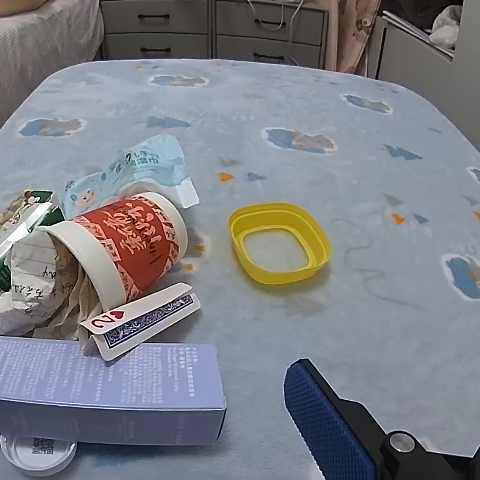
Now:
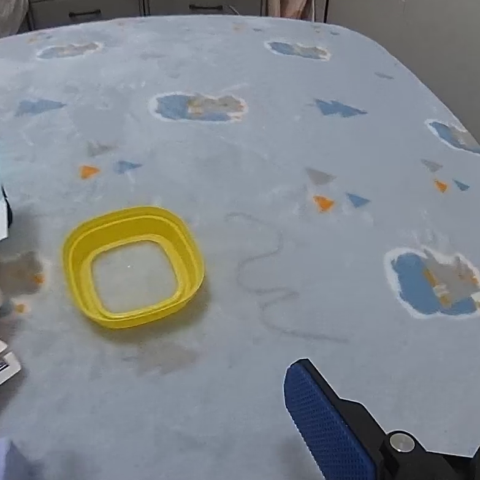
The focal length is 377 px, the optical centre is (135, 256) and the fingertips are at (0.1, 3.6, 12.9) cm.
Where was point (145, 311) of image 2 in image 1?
[291, 272]
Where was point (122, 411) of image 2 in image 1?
[278, 341]
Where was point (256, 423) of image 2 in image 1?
[372, 356]
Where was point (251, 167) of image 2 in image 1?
[344, 188]
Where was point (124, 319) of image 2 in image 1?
[276, 275]
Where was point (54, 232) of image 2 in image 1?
[208, 217]
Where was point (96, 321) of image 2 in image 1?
[253, 278]
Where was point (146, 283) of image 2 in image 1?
[285, 256]
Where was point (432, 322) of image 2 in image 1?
[476, 304]
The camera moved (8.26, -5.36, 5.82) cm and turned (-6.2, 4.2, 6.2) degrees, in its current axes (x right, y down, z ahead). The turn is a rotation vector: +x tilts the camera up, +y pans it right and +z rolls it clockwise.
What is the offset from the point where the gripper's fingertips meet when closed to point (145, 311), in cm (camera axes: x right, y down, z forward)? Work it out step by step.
Same point in image 1: (291, 272)
Lens distortion: too large to triangulate
Depth ≈ 18.8 cm
Right of the camera = (x - centre x) * depth / focal length = (145 - 135) * 18.8 / 377 = 0.5 cm
Down from the camera = (y - centre y) * depth / focal length = (311 - 256) * 18.8 / 377 = 2.7 cm
From the fingertips = (right, down, depth) - fingertips = (0.5, 2.7, 18.8) - (0.1, 3.6, 12.9) = (0.4, -0.9, 5.9) cm
Between the fingers? no
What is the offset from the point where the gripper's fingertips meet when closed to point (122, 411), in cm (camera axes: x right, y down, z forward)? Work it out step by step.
Same point in image 1: (278, 341)
Lens distortion: too large to triangulate
Depth ≈ 16.7 cm
Right of the camera ≈ -0.6 cm
Down from the camera ≈ 7.3 cm
From the fingertips = (right, down, depth) - fingertips = (-0.6, 7.3, 16.7) - (0.1, 3.6, 12.9) = (-0.7, 3.7, 3.8) cm
Between the fingers? no
